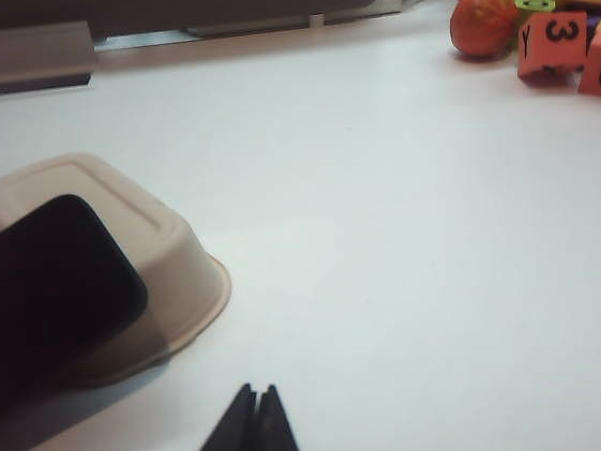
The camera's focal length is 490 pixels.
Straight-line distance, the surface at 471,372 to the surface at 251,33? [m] 0.638 m
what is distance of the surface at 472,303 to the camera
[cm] 27.6 cm
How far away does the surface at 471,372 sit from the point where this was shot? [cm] 24.1 cm
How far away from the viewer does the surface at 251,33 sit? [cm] 74.0 cm
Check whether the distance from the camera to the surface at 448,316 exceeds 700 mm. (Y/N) N
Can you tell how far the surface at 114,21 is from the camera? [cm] 68.3 cm
